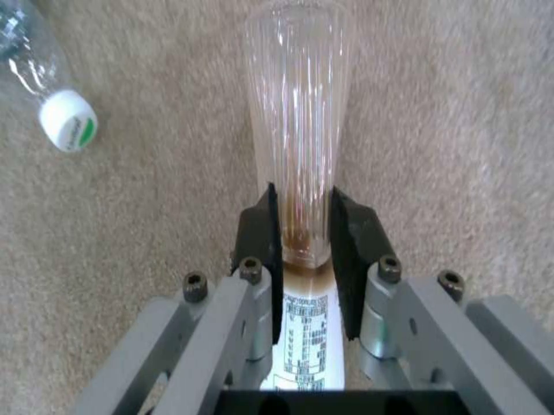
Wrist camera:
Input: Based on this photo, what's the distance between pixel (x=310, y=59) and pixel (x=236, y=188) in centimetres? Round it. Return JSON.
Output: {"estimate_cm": 10}
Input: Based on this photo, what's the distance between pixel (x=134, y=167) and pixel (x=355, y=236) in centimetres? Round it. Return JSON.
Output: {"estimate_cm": 17}
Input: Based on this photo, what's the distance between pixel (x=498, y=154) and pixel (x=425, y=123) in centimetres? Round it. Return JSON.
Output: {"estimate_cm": 4}
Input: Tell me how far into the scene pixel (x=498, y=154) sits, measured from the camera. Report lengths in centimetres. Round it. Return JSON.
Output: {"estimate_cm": 17}
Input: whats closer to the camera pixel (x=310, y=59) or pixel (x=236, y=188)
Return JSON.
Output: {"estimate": "pixel (x=310, y=59)"}
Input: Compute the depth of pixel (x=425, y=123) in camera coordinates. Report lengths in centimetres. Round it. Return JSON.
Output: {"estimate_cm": 17}
